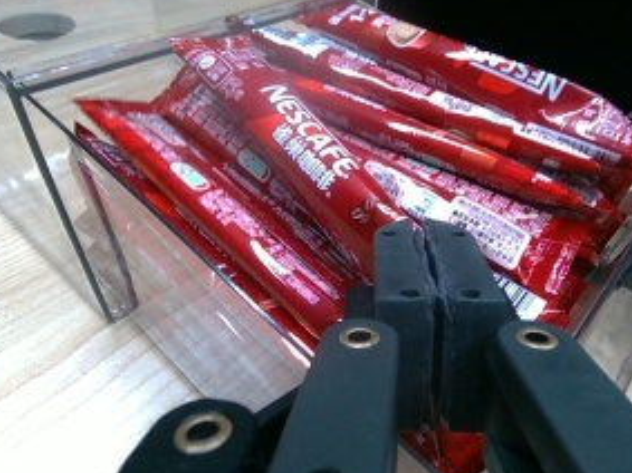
Q1. Tell me the distance from the camera to point (x=106, y=304).
A1. 20.8 cm

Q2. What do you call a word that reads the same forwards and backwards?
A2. A palindrome

Q3. What's the length of the vector from point (x=21, y=201) to the box located at (x=41, y=146)?
A3. 8.5 cm

Q4. Let me know the depth of point (x=260, y=190).
A4. 14.2 cm

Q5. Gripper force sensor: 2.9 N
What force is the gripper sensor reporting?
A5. 2.9 N

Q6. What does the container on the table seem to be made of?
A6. It seems to be made of clear plastic, possibly acrylic.

Q7. Give me the depth of the box located at (x=41, y=146).
A7. 14.7 cm

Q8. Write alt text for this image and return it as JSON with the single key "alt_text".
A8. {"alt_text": "Black gripper in front of a transparent box full of red Nescafé sachets"}

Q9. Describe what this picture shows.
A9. A dark robot gripper is positioned over a clear box filled with red Nescafé coffee sachets on a light wooden surface.

